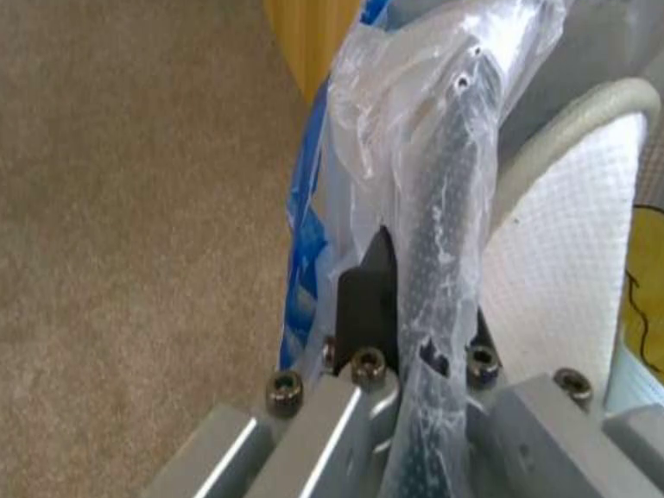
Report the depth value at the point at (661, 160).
About 6.6in
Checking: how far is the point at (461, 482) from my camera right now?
About 3.4in
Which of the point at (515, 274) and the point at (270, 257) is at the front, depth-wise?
The point at (515, 274)
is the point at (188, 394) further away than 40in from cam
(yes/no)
No
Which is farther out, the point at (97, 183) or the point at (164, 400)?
The point at (97, 183)
